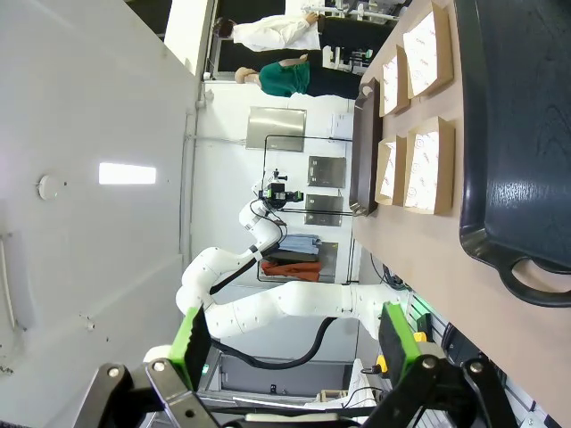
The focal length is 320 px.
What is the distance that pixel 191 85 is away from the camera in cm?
413.0

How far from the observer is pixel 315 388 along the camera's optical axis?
13.745 feet

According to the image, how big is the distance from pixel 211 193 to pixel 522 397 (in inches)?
172.99

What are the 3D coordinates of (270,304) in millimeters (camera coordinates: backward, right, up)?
(-1029, -61, -271)

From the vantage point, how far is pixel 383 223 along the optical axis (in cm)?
78.3

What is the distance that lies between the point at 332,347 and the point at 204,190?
2.820 m

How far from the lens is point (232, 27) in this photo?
2346 millimetres

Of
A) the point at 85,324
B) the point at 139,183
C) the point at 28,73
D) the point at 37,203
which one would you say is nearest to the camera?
the point at 28,73

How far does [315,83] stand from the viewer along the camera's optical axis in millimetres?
2891

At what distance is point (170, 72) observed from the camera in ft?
11.194

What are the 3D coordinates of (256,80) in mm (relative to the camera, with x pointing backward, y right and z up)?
(-3003, -329, 1398)

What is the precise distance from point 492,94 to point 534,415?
0.434 m

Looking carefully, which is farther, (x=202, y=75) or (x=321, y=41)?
(x=202, y=75)

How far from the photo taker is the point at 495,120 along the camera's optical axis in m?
0.302

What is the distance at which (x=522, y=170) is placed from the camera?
0.847 ft

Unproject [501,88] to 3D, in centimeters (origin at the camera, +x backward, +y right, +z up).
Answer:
(-28.2, 23.4, 14.6)

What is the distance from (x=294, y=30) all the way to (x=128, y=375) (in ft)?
8.388

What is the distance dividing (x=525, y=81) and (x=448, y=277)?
28.3cm

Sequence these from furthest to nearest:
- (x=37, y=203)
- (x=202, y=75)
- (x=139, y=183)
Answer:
1. (x=202, y=75)
2. (x=139, y=183)
3. (x=37, y=203)

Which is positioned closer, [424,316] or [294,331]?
[424,316]

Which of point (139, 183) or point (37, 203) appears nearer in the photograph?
point (37, 203)

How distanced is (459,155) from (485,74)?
124 mm

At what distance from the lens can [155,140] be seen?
3.256 m
